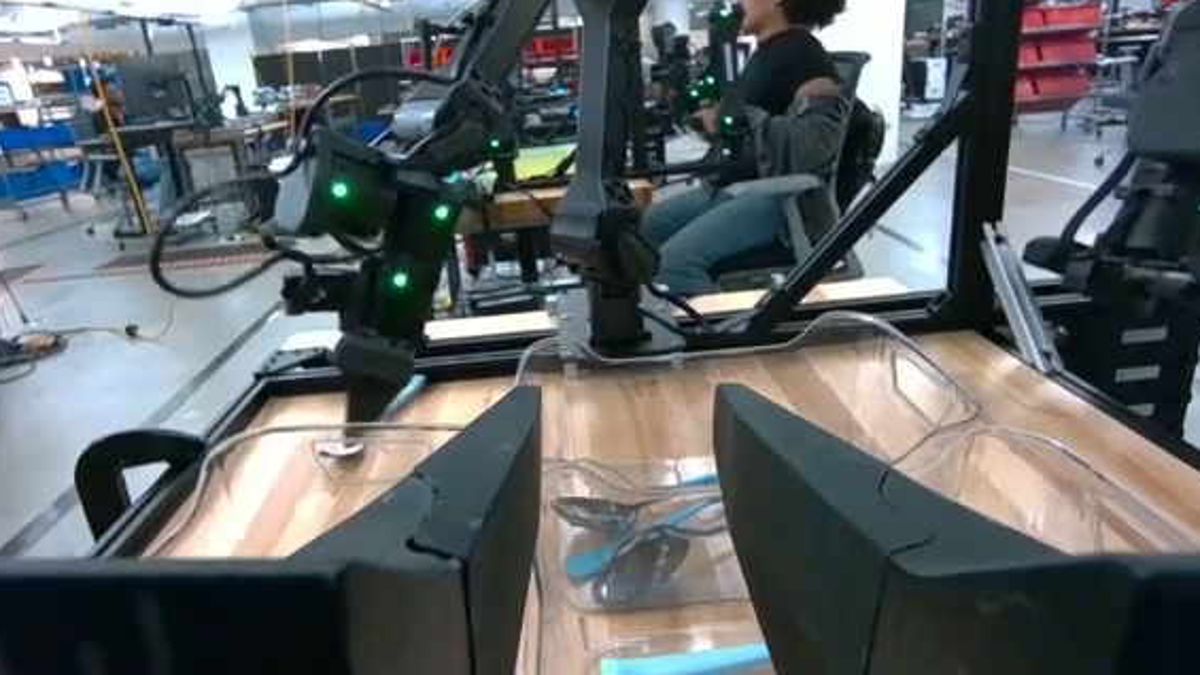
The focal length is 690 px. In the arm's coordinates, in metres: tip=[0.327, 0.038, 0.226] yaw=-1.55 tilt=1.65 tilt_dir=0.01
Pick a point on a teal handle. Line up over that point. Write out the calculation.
Teal handle: pixel (583, 565)
Spot straight below the gripper: below the image
Offset right in the image ≈ -0.027 m
Offset up in the image ≈ 0.268 m
Image right, in the arm's axes = (cos(yaw), sin(yaw)) = (cos(-1.55), sin(-1.55)) = (0.021, -1.000)
Image up, in the arm's axes = (-sin(yaw), cos(yaw)) = (1.000, 0.021)
Move = offset right * image right + offset up * image up = -0.027 * (0.021, -1.000) + 0.268 * (1.000, 0.021) = (0.267, 0.033) m
Target = tip + move = (0.327, 0.038) + (0.267, 0.033) = (0.594, 0.071) m
Length of the move = sqrt(0.267^2 + 0.033^2) = 0.269 m
Lined up before the move (within 0.02 m)? 0.269 >= 0.02, so no
